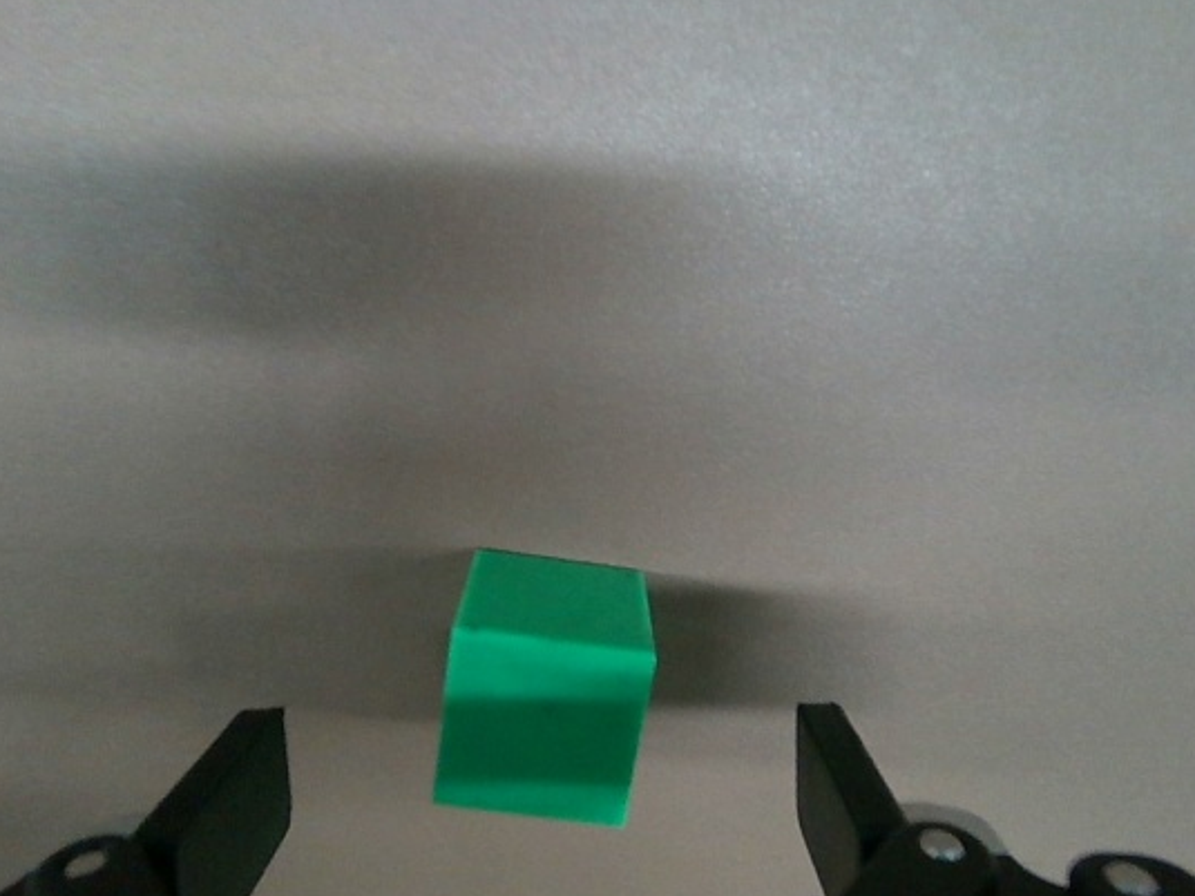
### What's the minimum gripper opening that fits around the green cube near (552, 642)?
My estimate is 1.4 in.

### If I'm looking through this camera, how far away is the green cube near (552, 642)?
I'd estimate 5.8 in.

